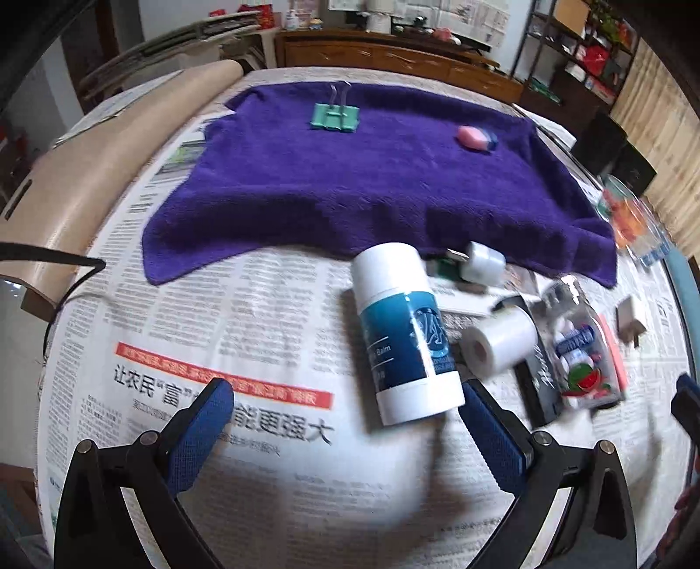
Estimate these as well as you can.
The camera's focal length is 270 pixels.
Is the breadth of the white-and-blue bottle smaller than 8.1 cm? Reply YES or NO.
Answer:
YES
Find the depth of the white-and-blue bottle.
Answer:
9.9 cm
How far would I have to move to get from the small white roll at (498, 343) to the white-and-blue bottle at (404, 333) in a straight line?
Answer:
4.5 cm
